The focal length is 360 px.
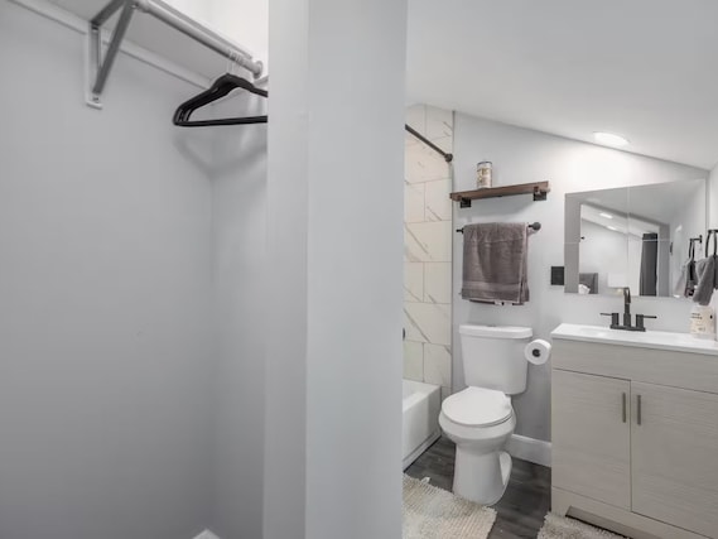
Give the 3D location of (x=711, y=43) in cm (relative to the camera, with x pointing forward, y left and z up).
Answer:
(85, -83, 53)

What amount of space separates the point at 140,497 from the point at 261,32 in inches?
69.8

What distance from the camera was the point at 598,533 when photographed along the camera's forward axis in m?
1.72

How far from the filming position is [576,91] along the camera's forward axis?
136 centimetres

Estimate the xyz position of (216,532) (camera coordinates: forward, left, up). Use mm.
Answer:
(1488, 588, -1081)

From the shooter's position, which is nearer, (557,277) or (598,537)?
(598,537)

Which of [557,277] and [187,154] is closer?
[187,154]

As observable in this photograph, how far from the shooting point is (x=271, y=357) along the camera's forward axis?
0.68 meters

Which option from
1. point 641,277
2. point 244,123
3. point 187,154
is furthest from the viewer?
point 641,277

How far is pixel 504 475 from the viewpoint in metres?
2.15

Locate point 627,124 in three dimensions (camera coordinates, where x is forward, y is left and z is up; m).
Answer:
(1.54, -1.15, 0.62)

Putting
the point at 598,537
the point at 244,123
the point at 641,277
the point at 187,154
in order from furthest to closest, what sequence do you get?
the point at 641,277 > the point at 598,537 > the point at 187,154 > the point at 244,123

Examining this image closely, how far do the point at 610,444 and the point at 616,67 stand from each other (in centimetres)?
165

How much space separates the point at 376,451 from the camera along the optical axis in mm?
822

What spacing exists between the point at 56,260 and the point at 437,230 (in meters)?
2.16

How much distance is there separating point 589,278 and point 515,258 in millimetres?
436

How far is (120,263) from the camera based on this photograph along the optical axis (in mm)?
1248

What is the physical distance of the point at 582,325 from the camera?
219 cm

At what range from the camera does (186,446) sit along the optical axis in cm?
144

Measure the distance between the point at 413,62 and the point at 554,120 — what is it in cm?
81

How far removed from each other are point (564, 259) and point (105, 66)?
7.99 ft

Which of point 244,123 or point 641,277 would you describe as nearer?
point 244,123

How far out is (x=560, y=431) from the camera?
183 centimetres
